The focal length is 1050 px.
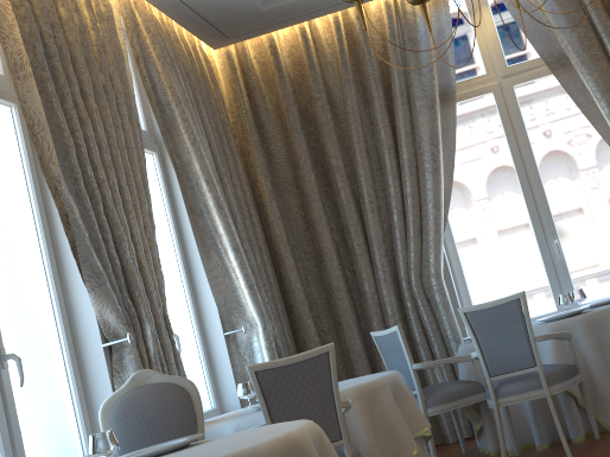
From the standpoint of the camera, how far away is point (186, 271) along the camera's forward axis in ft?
28.6

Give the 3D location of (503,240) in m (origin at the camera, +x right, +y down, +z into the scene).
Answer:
(3.06, 0.18, 16.12)

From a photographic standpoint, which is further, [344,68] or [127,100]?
[344,68]

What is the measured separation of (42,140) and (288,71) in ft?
14.3

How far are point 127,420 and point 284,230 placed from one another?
14.7ft

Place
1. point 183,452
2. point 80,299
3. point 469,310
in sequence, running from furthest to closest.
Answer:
point 469,310 > point 80,299 > point 183,452

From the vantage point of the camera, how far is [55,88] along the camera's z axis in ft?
20.7

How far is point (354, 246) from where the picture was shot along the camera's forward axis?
9.57 meters

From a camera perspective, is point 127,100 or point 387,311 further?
point 387,311

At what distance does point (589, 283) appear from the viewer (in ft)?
51.8

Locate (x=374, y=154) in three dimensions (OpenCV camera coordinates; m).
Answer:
(0.65, -0.69, 9.77)

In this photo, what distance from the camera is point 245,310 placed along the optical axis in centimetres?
870

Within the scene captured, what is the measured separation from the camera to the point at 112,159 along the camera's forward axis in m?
6.75

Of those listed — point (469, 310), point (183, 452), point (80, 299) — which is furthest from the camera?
point (469, 310)

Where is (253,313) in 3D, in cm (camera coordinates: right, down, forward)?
(-41, 68, 852)

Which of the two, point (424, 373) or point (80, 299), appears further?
point (424, 373)

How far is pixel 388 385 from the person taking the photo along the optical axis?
6524 mm

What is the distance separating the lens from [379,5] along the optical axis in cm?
990

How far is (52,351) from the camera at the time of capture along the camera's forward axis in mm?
6418

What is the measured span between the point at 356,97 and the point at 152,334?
3982mm

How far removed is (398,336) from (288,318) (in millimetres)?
1988

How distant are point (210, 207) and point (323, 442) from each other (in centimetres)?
430

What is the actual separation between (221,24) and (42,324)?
383cm
